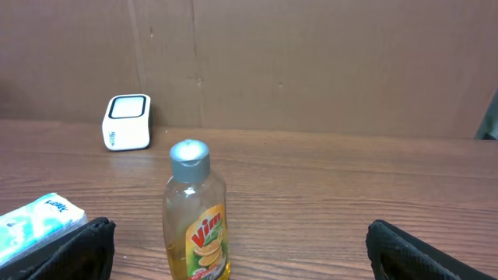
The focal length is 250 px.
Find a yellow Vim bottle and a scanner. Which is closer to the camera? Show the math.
Yellow Vim bottle: pixel (194, 222), depth ≈ 20.7 cm
Scanner: pixel (127, 123), depth ≈ 51.2 cm
Depths: 20.7 < 51.2
Answer: yellow Vim bottle
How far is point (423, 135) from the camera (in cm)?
60.4
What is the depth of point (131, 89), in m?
0.625
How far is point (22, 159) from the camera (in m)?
0.498
